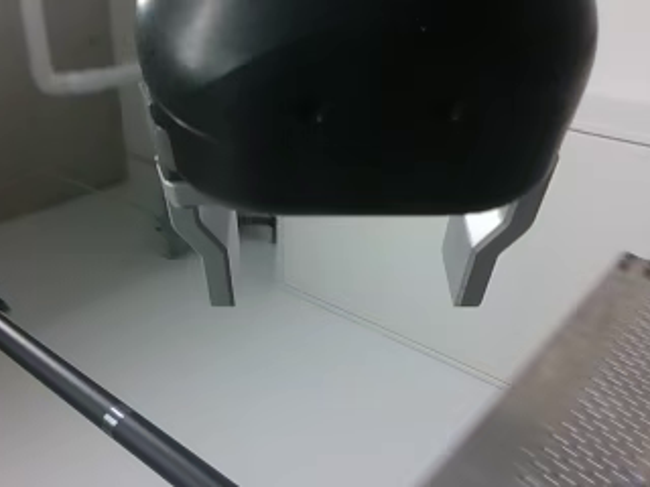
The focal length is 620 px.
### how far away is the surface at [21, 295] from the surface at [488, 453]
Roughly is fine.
1.8 m.

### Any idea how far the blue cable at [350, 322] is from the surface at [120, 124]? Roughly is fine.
This image doesn't seem to have a blue cable in it.

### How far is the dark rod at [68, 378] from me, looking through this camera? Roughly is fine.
0.6 m.

